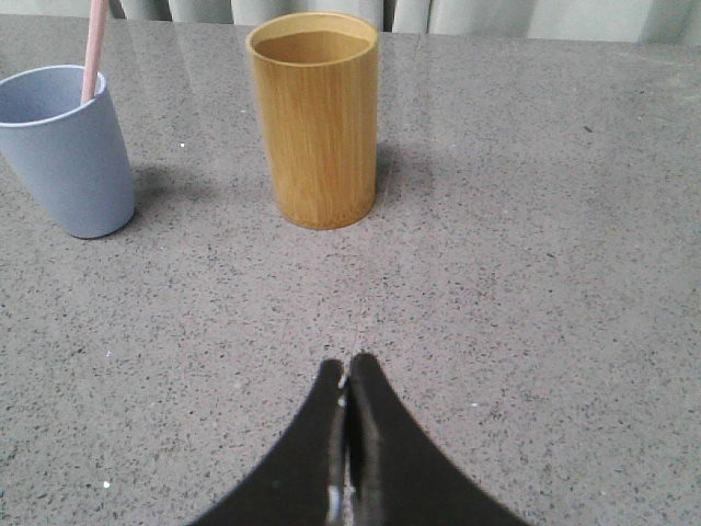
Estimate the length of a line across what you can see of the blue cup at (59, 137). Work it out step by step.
Real size ≈ 11.8 cm
Edges: (40, 68), (87, 237)
Apparent size = √((87 - 40)² + (237 - 68)²) = 175 px
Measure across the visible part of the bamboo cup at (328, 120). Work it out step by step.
Real size ≈ 7.6 cm
Edges: (261, 120), (376, 120)
Apparent size = 376 - 261 = 115 px
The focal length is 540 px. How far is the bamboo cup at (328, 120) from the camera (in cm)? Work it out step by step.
Depth = focal length × real size / apparent size = 540 × 7.6 / 115 = 35.7 cm
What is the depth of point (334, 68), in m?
0.312
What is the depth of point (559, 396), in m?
0.295
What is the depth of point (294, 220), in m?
0.395
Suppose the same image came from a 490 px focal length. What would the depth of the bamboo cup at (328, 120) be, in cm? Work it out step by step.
Depth = focal length × real size / apparent size = 490 × 7.6 / 115 = 32.4 cm
